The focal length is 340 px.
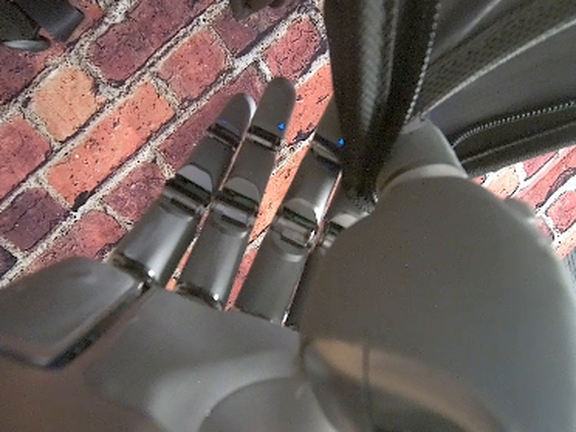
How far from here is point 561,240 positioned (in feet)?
2.279

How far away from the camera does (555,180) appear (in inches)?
27.01

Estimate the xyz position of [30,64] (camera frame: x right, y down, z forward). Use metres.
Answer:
(-0.322, -0.174, 0.431)

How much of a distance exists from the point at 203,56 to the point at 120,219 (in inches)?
9.80

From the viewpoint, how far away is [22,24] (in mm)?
235

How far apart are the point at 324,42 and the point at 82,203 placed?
16.21 inches

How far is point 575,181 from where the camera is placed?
2.269 ft

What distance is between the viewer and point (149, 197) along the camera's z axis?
51.3cm

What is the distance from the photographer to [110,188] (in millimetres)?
495

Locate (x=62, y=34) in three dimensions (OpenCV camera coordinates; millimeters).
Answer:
(-165, -122, 253)

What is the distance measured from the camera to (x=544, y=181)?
68.2 centimetres

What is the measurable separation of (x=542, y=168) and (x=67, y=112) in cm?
81.3

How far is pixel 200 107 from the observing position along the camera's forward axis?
0.501 meters

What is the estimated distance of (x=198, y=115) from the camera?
50.2 centimetres

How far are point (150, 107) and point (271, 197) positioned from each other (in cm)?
21.3

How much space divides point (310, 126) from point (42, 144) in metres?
0.373

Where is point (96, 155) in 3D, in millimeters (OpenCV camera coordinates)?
(-266, -76, 477)

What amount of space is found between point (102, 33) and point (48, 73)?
83 millimetres
